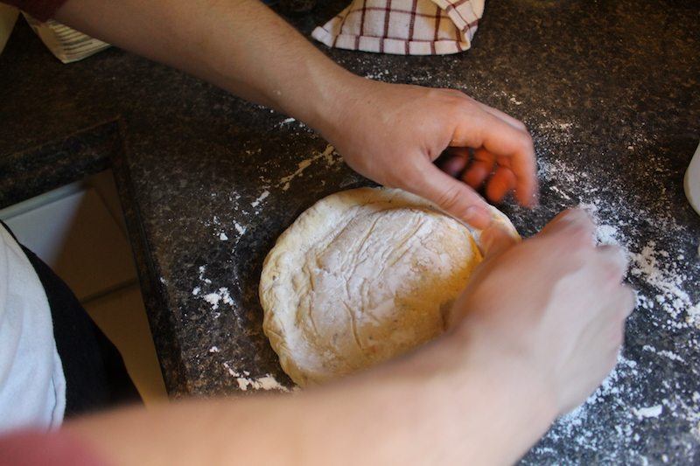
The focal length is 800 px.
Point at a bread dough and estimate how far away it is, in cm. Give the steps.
Location: (363, 281)
Edge pixels: (269, 337), (494, 209)
Size in the image = √((494 − 269)² + (337 − 209)²) = 259 px
True size ≈ 21.0 cm
Distance = focal length × true size / size in the image = 800 × 21.0 / 259 = 64.9 cm
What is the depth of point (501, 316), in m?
0.51
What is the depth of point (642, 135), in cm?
75.9
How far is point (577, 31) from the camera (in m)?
0.86
